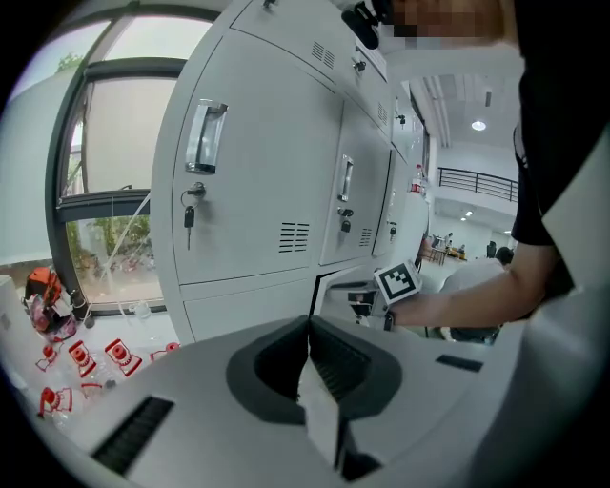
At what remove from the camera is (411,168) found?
666mm

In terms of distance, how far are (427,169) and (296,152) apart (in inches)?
241.25

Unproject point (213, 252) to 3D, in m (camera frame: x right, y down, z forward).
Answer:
(-0.144, 0.013, 0.201)

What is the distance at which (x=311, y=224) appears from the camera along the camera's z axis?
310 mm

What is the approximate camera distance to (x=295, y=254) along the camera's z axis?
30.5 cm

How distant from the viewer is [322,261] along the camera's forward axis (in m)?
0.361

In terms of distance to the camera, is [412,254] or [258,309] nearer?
[258,309]

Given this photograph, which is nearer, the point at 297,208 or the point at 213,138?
the point at 213,138

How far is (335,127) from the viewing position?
274 mm

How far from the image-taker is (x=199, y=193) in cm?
16.8

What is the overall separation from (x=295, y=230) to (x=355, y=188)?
0.219m

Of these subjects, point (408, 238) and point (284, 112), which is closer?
point (284, 112)

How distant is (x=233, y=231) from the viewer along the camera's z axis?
8.43 inches

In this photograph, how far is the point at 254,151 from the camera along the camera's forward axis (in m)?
0.197

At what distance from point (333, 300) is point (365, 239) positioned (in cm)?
26.1

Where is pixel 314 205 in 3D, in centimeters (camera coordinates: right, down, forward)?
(1.8, -8.2, 30.0)

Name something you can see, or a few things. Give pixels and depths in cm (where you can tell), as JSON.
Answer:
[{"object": "window", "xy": [104, 209]}, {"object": "closed doors", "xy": [188, 216], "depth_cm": 14.5}]

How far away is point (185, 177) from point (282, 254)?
0.210m
